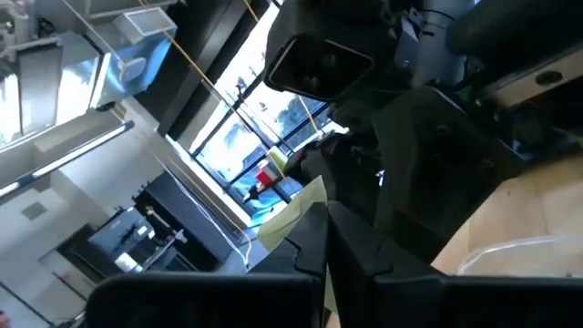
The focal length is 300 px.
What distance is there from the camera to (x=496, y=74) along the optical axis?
0.119 m

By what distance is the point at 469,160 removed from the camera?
0.125 metres

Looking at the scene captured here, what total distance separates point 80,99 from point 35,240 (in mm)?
2002

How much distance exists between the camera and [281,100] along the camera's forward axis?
352.7cm

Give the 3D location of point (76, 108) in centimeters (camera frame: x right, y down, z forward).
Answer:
(-225.5, -60.1, 302.0)

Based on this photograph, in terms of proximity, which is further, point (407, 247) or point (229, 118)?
point (229, 118)

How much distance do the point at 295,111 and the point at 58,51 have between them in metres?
2.242

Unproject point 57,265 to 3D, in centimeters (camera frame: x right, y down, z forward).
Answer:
(-294.2, 122.9, 363.3)

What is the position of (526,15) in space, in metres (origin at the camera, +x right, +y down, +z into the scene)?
(0.079, -0.052, 0.099)

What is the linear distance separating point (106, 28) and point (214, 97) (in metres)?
1.378

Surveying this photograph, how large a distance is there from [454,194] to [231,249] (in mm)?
4371

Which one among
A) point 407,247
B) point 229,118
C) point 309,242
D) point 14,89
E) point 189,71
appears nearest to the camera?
point 309,242

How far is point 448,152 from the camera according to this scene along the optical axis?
12.5 centimetres

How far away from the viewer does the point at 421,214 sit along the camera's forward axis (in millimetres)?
121

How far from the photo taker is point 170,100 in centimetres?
391.7

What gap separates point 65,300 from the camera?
140.12 inches

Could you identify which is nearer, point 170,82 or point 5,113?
point 5,113

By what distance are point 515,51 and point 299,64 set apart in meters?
0.089

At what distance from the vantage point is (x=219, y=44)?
131.75 inches

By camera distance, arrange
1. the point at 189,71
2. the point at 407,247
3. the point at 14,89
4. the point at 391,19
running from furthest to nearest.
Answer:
the point at 189,71 → the point at 14,89 → the point at 391,19 → the point at 407,247

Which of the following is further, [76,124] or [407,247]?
[76,124]

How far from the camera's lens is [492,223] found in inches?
16.72

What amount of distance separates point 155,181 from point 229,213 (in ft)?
3.756
